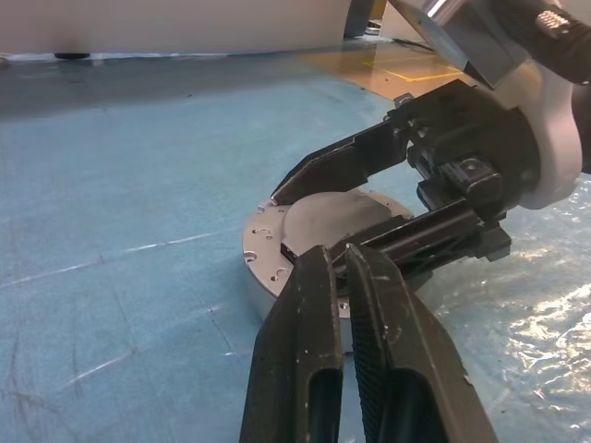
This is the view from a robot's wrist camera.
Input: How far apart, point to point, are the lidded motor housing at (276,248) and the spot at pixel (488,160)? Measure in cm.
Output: 9.4 cm.
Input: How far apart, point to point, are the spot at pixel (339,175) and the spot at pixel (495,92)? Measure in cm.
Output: 7.9 cm.
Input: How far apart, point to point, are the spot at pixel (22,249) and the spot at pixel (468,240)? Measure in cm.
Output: 23.2 cm.
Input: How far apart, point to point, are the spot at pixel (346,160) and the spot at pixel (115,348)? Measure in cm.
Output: 14.1 cm.
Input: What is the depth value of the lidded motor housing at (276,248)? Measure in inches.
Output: 6.5 in.
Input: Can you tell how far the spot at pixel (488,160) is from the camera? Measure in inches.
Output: 5.4 in.
